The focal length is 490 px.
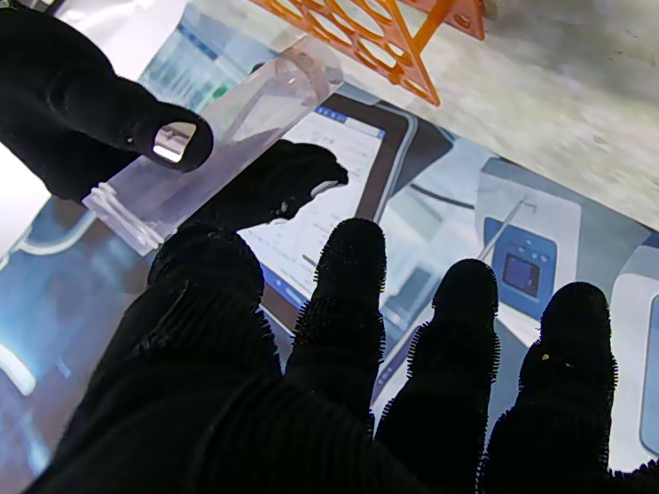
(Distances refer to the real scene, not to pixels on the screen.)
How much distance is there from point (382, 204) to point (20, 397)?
0.763 meters

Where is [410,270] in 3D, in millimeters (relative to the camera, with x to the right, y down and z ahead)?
(116, 33, 679)

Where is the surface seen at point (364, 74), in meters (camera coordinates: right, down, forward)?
(0.042, -0.203, 0.568)

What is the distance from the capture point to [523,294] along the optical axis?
58.4 cm

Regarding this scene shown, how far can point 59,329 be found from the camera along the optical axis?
100.4 cm

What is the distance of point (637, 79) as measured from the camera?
8.15 inches

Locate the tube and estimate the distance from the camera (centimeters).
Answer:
(231,135), 21.1 centimeters

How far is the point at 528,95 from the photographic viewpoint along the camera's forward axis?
31.0 cm

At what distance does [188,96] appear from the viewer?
40.55 inches

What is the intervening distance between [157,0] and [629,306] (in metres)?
1.328

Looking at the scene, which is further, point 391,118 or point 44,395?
point 44,395

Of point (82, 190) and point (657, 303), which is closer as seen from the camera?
point (82, 190)

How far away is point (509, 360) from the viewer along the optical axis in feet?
1.857

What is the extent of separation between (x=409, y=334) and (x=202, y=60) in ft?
2.375

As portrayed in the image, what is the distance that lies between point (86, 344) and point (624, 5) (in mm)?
1003

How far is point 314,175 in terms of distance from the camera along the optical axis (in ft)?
0.763

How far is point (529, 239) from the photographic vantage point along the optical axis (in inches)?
23.79
